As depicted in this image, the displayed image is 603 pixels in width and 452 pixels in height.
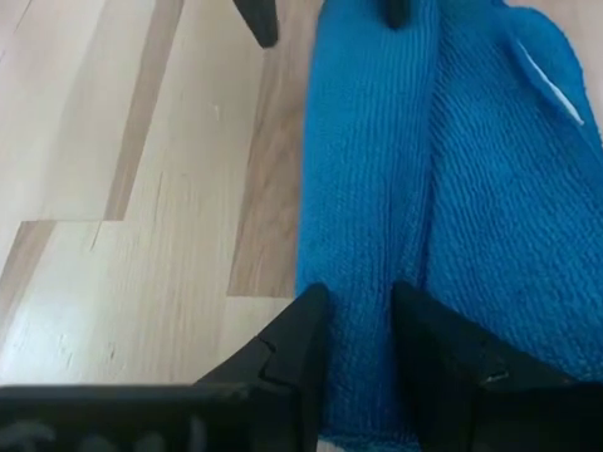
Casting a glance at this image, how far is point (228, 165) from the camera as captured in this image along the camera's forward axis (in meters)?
0.144

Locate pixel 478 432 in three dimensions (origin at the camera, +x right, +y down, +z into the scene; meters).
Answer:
(0.027, 0.031, 0.060)

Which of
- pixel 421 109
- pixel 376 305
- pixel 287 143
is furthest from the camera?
pixel 287 143

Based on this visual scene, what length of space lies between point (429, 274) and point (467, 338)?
0.117 ft

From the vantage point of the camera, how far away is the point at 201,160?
0.484 ft

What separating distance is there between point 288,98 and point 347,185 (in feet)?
0.181

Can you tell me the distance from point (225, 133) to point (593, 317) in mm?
125

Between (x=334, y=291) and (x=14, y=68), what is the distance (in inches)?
7.30

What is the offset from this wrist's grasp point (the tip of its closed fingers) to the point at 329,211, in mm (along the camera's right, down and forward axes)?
(-6, -23, 3)

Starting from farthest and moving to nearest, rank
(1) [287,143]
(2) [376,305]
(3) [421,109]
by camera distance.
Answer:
1. (1) [287,143]
2. (3) [421,109]
3. (2) [376,305]

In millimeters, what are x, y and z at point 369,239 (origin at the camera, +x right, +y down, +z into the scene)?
(18, 3, 106)

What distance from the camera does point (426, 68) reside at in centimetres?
12.8

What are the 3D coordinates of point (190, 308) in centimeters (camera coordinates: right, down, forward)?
(-3.3, 2.5, 12.5)

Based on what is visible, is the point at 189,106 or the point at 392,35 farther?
the point at 189,106

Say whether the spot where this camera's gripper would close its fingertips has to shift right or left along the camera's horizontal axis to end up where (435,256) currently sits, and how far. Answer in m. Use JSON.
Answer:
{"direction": "right", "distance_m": 0.022}

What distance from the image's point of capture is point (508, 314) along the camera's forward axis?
0.099 metres

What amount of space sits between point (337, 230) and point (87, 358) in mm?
85

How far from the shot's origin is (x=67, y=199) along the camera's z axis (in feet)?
0.498

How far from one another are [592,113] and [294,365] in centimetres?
12.0

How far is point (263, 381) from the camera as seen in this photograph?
0.059 m

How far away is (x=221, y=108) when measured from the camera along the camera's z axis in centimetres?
15.6

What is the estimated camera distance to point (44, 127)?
169mm

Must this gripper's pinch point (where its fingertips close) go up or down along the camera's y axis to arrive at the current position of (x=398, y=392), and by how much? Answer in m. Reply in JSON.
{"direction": "down", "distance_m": 0.019}

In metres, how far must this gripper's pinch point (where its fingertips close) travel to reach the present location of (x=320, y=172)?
0.037

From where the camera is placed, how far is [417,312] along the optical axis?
85 millimetres

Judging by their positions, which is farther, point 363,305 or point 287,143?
point 287,143

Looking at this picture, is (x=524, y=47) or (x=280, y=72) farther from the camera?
(x=280, y=72)
